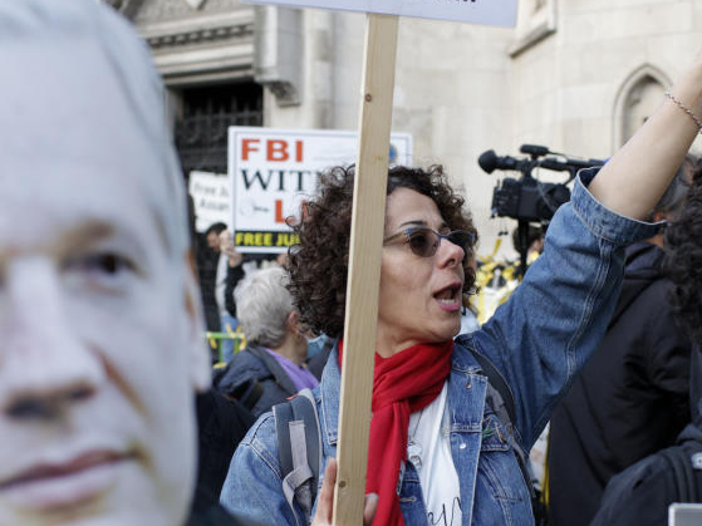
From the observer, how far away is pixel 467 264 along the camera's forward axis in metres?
2.81

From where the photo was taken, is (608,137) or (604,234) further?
(608,137)

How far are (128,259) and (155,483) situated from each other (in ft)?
0.54

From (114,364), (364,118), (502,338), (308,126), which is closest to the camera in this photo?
(114,364)

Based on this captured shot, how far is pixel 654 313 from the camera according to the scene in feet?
11.6

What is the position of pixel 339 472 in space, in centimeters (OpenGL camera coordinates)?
(-2, -35, -190)

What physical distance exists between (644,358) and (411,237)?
51.7 inches

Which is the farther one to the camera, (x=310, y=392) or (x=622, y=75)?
(x=622, y=75)

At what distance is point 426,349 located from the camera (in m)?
2.39

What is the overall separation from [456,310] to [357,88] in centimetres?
1073

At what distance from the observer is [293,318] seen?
4652mm

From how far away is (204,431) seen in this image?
3231 mm

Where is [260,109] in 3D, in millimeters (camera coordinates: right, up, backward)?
(-1209, 2054, -15396)

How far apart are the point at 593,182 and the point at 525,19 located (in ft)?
35.2

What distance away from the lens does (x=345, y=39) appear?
13.0m

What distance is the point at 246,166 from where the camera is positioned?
7431 mm

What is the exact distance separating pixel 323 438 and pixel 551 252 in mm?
576

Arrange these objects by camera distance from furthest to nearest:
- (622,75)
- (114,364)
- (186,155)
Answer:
(186,155) > (622,75) > (114,364)

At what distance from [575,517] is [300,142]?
4157 millimetres

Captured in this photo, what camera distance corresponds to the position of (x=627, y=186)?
2104 millimetres

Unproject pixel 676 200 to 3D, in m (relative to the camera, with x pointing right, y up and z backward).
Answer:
(1.04, 0.20, -3.61)

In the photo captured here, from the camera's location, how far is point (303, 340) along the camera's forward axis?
4.78 meters

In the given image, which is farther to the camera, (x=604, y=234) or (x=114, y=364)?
(x=604, y=234)
